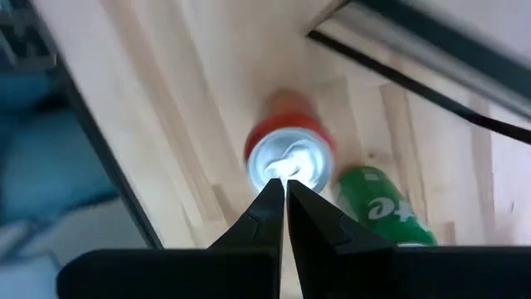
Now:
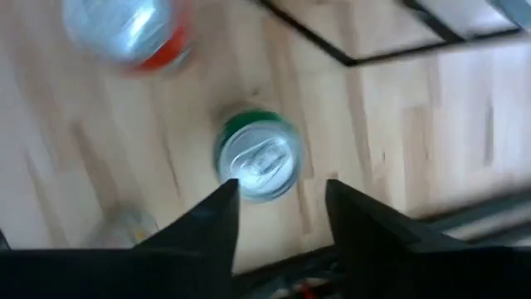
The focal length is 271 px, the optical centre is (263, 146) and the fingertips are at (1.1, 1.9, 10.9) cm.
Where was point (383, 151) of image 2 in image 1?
[512, 203]
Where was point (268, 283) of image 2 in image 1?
out of view
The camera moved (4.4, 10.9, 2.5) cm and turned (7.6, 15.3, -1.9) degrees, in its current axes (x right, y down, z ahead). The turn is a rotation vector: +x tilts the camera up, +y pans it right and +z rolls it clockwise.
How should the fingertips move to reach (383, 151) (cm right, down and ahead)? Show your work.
In image 1: (512, 203)
Lens distortion: small
Corrected for the turn = (512, 203) rotated by (-7.6, -15.3, 1.9) degrees = (406, 234)
Disparity in y = 234 - 151 = 83 px
Pixels from centre = 234 - 146 = 88 px
Depth = (focal length × move down - pixels from centre × move ahead) / disparity = (271 × 10.9 - 88 × 2.5) / 83 = (2953.9 - 220) / 83 = 2733.9 / 83 = 32.9 cm
Right of the camera = (x - centre x) × depth / focal length = (383 - 263) × 32.9 / 271 = 14.6 cm
Down from the camera = (y - centre y) × depth / focal length = (151 - 146) × 32.9 / 271 = 0.6 cm
From the fingertips = (right, down, depth) - fingertips = (14.6, 0.6, 32.9) - (1.1, 1.9, 10.9) = (13.5, -1.3, 22.0) cm
Between the fingers? no
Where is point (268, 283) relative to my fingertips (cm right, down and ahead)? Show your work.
In image 1: out of view, so can't triangulate
Estimated depth ≈ 30.9 cm
Right of the camera = (x - centre x) × depth / focal length = (268 - 263) × 30.9 / 271 = 0.6 cm
Down from the camera = (y - centre y) × depth / focal length = (283 - 146) × 30.9 / 271 = 15.6 cm
From the fingertips = (right, down, depth) - fingertips = (0.6, 15.6, 30.9) - (1.1, 1.9, 10.9) = (-0.5, 13.7, 20.0) cm
Between the fingers? no
